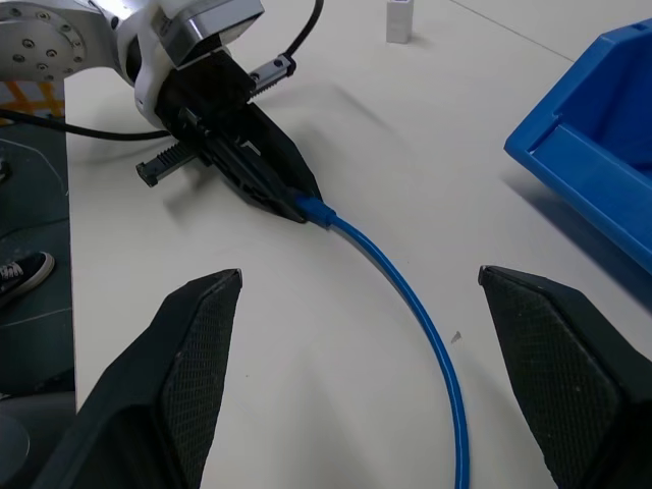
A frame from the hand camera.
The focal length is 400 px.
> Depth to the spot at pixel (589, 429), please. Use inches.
2.5 in
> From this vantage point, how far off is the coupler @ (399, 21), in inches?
13.2 in
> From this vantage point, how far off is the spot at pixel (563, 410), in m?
0.068 m
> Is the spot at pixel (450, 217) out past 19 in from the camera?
no
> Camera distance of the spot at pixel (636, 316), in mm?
180 mm
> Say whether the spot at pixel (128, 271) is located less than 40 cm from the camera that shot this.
yes
